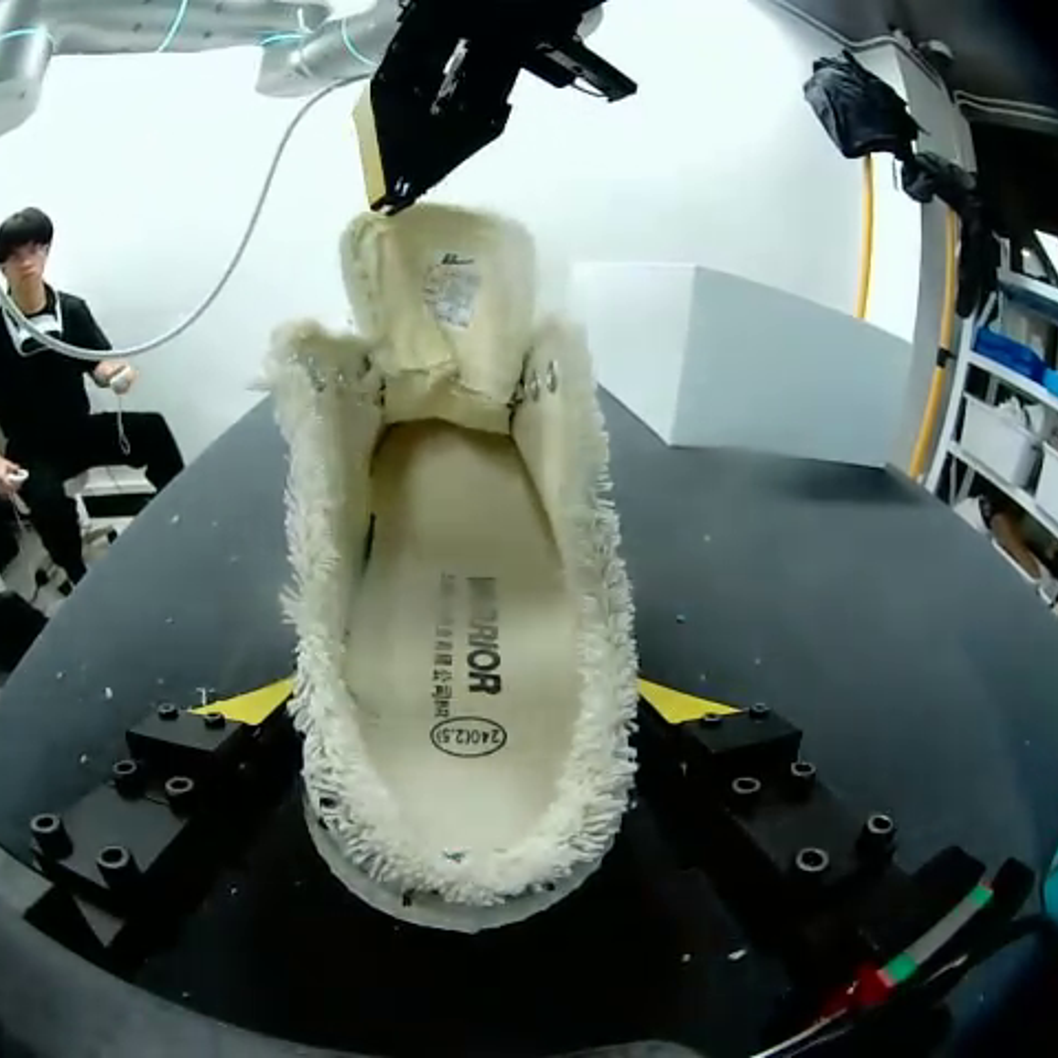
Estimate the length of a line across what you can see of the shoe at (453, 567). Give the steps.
Actual size ≈ 7.1 cm
Edges: (293, 579), (618, 556)
Size in the image = √((618 - 293)² + (579 - 556)²) = 326 px
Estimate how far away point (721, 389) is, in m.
0.311
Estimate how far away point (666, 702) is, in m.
0.088
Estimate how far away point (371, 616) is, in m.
0.132
